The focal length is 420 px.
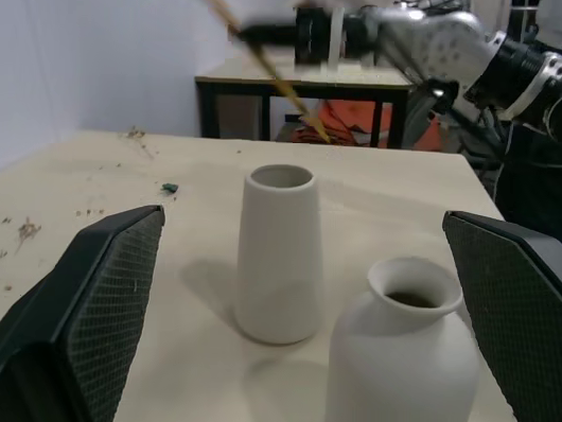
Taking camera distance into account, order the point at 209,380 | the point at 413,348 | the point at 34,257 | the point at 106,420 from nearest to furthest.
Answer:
1. the point at 106,420
2. the point at 413,348
3. the point at 209,380
4. the point at 34,257

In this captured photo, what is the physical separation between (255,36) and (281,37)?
0.91 inches

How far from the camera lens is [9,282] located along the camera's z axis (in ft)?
1.294

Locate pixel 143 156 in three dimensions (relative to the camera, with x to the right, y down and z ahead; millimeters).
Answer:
(-237, -95, 718)

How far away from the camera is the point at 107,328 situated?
70mm

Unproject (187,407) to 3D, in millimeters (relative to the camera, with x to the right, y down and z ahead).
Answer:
(-61, 128, 275)

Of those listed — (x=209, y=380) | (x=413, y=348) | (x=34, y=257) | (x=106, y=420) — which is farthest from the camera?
(x=34, y=257)

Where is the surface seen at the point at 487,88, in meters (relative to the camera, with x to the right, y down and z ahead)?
(0.169, -0.101, 0.340)

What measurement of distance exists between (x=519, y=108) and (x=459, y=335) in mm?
233

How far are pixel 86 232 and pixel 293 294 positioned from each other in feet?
0.802

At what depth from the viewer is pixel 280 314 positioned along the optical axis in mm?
315

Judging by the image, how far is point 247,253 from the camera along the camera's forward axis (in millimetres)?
304

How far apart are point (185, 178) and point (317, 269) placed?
14.32 inches

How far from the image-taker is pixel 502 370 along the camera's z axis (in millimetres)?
80

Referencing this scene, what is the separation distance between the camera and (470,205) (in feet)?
1.802

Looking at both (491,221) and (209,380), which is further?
(209,380)

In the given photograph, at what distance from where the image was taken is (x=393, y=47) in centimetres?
34.0

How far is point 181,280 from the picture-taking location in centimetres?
39.2

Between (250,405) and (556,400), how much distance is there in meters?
0.241

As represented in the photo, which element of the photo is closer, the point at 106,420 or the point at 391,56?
the point at 106,420

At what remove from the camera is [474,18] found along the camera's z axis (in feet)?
1.088

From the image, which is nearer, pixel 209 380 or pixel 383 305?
pixel 383 305

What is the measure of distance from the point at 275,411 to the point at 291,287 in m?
0.083
